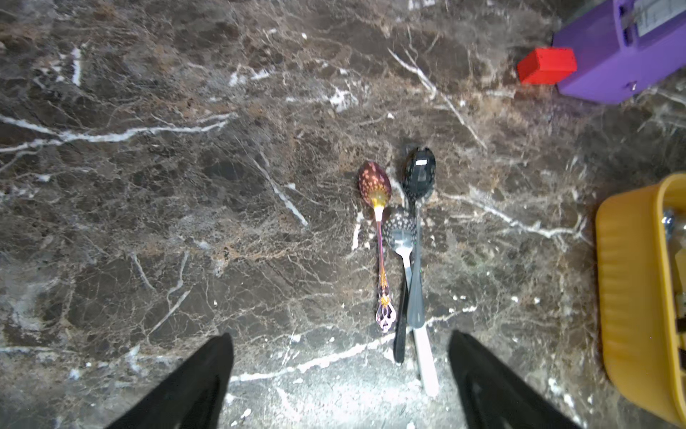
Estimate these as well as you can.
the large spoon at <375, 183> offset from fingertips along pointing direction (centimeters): 17.7
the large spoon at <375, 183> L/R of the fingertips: right
